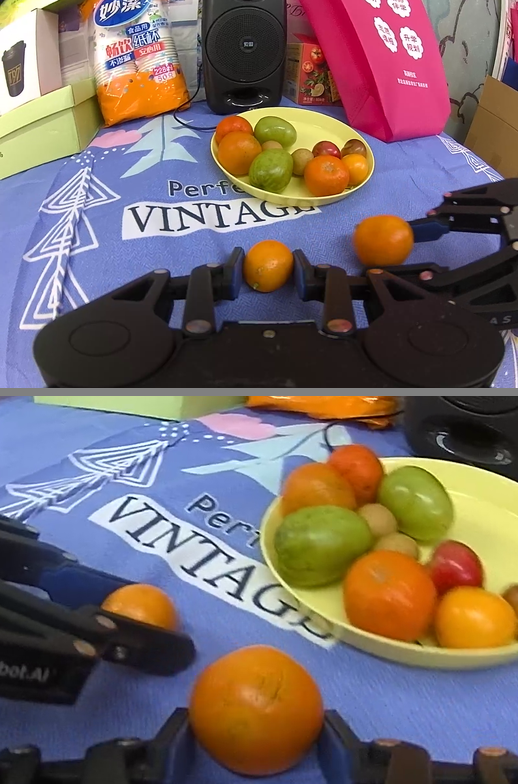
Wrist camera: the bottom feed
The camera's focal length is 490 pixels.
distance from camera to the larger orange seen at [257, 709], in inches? around 4.6 inches
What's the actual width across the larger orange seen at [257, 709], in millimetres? around 35 millimetres
